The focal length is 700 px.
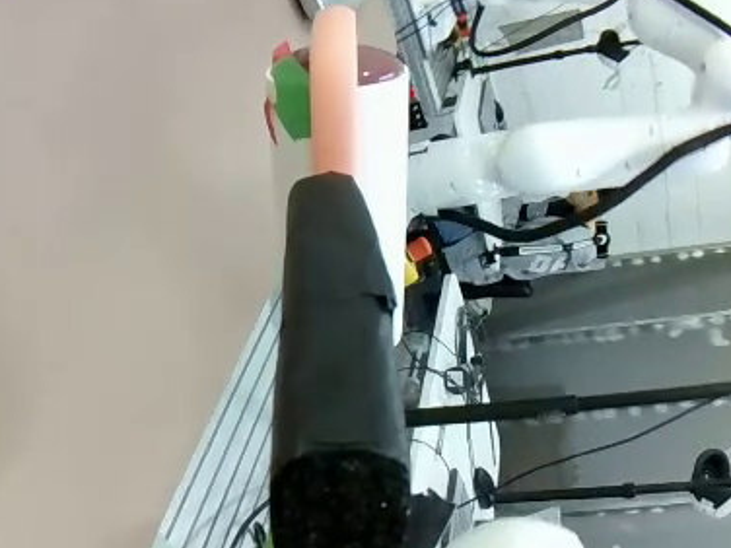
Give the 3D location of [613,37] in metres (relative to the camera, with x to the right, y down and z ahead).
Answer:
(0.920, -0.907, 2.437)

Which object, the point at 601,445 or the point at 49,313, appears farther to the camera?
the point at 601,445

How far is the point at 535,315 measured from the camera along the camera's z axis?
13.971 ft

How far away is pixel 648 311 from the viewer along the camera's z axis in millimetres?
3998

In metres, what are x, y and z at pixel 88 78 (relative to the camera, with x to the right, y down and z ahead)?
(-0.173, -0.127, 0.409)

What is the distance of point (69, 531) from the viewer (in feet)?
1.10

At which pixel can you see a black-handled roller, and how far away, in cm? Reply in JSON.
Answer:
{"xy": [333, 156], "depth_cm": 17.3}

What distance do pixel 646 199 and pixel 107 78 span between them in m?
4.24

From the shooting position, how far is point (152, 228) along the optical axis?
456 millimetres

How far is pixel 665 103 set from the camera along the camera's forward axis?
3710 mm

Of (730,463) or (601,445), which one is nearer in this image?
(730,463)

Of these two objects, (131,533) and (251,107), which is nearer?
(131,533)

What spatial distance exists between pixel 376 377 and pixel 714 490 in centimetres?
164.2

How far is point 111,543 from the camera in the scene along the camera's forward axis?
36.7 cm

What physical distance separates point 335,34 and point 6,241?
23.8cm

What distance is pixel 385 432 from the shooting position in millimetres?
101

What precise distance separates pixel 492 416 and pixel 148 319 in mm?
494

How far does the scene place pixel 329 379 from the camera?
10.9 cm
